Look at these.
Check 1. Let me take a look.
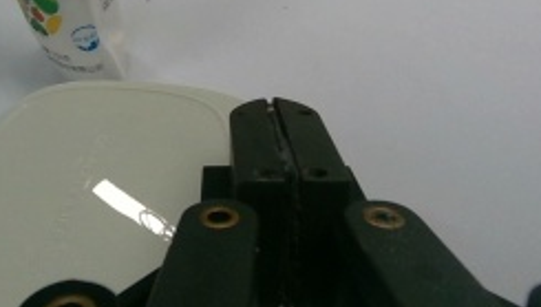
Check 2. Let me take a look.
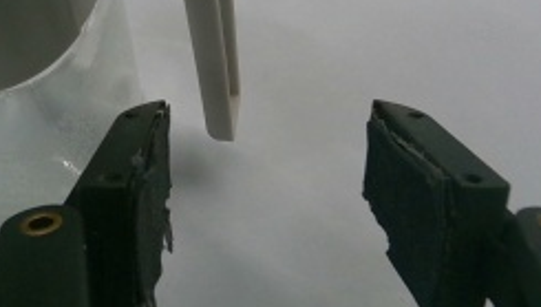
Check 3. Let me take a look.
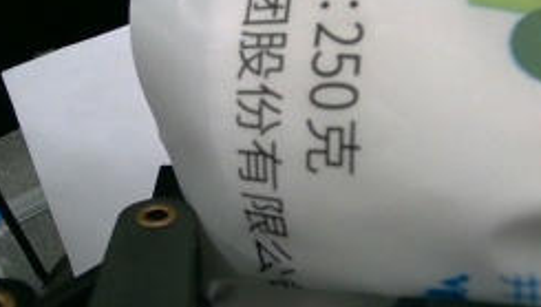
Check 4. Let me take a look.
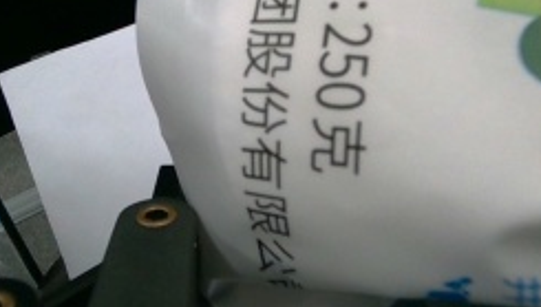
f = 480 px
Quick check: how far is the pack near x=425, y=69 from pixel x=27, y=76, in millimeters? 394 mm
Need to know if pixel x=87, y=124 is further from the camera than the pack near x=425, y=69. yes
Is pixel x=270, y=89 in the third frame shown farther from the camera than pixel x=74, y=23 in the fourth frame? no
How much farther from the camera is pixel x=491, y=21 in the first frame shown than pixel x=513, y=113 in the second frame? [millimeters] 136 mm
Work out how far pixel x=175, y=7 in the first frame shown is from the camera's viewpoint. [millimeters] 366 mm
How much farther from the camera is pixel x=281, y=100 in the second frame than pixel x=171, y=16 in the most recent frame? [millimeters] 120 mm
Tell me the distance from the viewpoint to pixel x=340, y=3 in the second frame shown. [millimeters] 226 mm
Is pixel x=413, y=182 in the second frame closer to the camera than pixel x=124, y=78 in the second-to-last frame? yes
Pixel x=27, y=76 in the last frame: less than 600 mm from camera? yes
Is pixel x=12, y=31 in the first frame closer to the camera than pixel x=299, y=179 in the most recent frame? no
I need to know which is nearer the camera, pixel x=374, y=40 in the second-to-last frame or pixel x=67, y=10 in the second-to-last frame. pixel x=374, y=40 in the second-to-last frame
